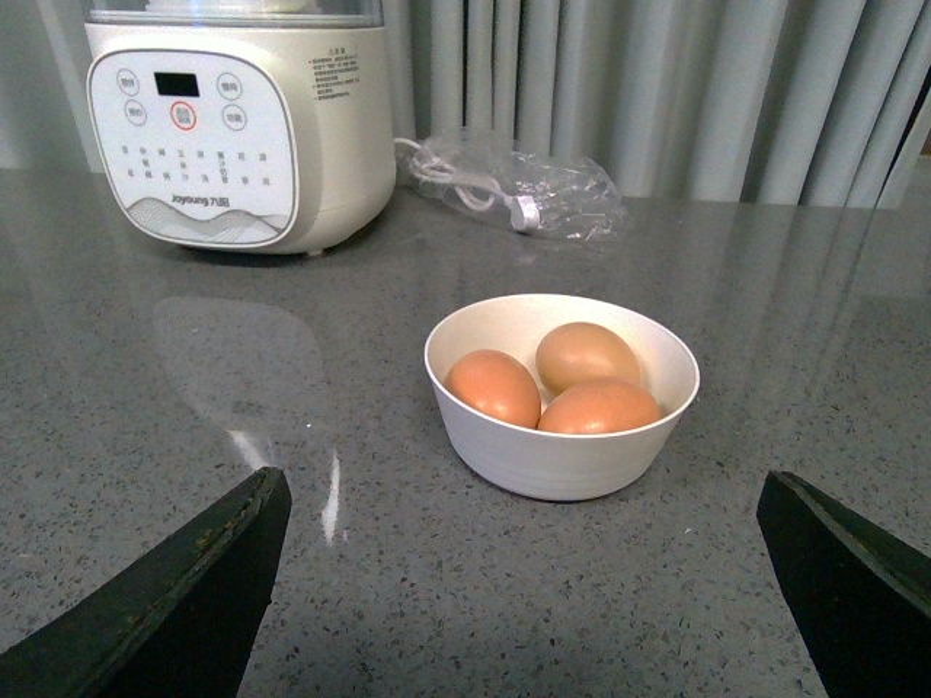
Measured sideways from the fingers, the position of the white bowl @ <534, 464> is 0.017 m to the right.
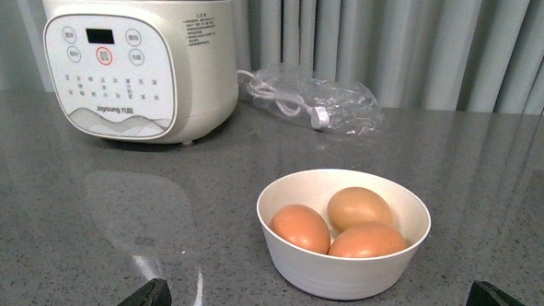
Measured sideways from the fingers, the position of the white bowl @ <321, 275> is 0.015 m to the right.
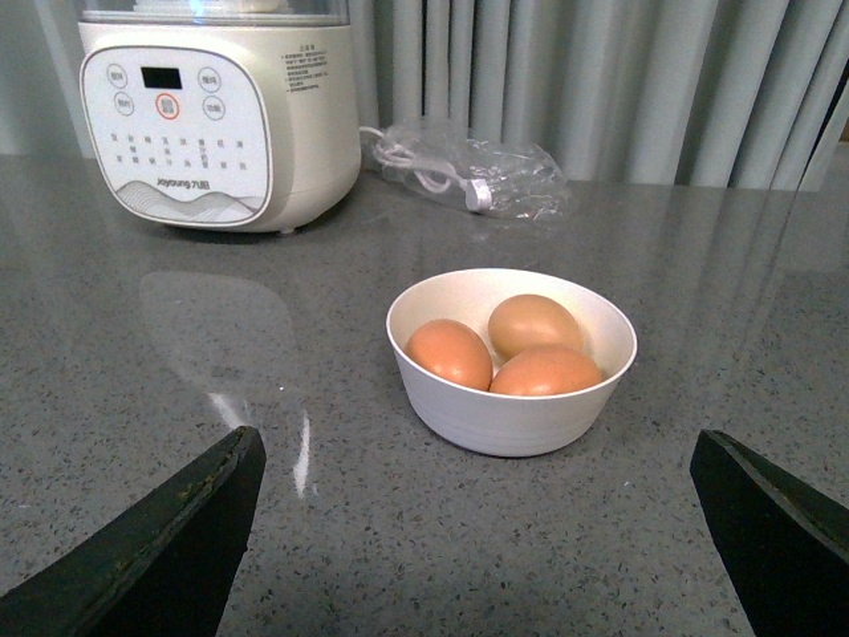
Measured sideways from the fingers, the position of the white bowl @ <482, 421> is 0.015 m to the right.
